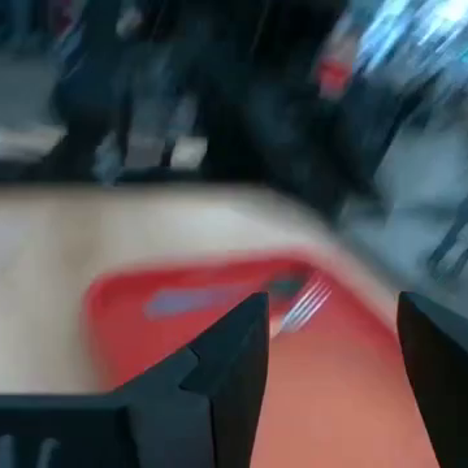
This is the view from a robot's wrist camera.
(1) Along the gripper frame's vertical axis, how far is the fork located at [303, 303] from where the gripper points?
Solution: The gripper should go 20.7 centimeters down.
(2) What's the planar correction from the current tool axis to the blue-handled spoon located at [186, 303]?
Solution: Shift 12.4 centimeters left and 17.1 centimeters down.
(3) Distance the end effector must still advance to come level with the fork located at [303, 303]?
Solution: Something like 36.6 centimeters.
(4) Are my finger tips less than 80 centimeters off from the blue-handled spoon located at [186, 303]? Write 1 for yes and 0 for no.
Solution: 1
